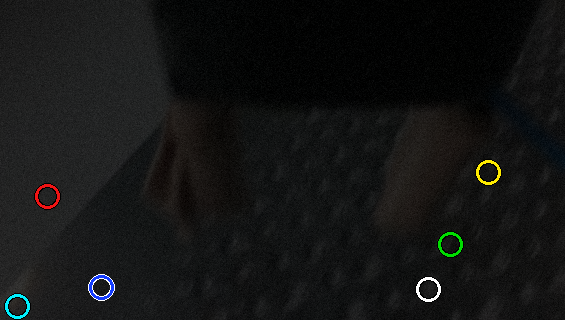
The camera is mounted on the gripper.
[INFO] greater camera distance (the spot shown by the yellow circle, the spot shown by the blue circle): The spot shown by the yellow circle.
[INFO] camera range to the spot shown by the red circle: 45.1 inches.
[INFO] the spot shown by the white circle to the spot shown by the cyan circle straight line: 5.5 inches.
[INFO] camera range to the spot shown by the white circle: 7.6 inches.
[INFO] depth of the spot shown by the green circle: 8.1 inches.
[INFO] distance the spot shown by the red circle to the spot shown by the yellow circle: 42.3 inches.
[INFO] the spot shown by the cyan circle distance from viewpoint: 7.6 inches.
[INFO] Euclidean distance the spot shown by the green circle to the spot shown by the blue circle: 5.0 inches.
